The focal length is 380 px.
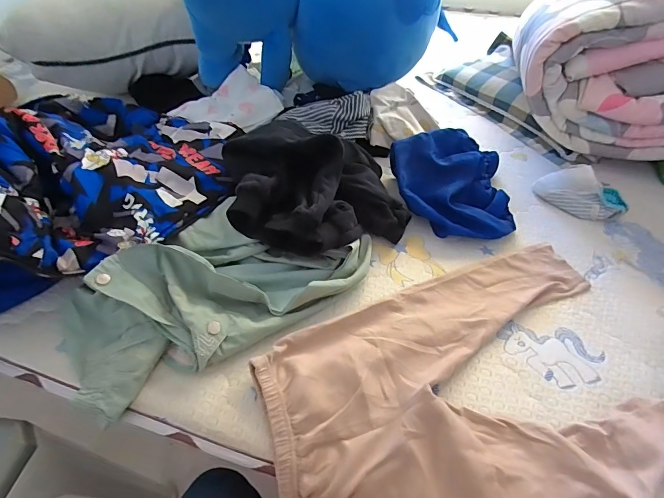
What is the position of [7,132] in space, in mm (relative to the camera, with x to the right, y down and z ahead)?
(-502, -180, 599)

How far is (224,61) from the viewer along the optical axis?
0.899 m

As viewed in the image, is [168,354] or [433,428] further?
[168,354]

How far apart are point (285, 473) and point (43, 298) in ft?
1.516

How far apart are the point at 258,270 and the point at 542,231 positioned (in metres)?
0.515

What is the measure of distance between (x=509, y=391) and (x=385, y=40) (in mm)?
731

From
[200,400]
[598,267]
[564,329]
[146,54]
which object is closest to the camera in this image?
[200,400]

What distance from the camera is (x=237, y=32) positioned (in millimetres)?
838

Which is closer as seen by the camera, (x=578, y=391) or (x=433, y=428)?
(x=433, y=428)

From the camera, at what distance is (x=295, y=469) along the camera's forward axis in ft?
1.387

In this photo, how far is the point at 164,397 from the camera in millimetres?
479

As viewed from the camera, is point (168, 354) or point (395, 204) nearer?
point (168, 354)

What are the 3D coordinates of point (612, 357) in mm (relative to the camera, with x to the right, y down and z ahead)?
(384, 148, 525)

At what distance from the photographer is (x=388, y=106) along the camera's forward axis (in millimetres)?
866

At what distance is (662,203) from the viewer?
78.6 centimetres

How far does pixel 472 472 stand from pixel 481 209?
16.92 inches

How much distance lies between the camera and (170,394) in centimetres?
47.9

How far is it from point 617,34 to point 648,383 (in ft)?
2.101

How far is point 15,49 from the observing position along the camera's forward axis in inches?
34.80

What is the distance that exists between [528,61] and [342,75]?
403 mm

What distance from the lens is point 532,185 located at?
0.808 m

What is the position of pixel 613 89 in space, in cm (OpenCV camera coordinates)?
(56.0, -31.7, 76.5)

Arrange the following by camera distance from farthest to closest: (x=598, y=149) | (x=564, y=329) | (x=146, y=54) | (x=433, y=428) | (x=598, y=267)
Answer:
(x=146, y=54), (x=598, y=149), (x=598, y=267), (x=564, y=329), (x=433, y=428)
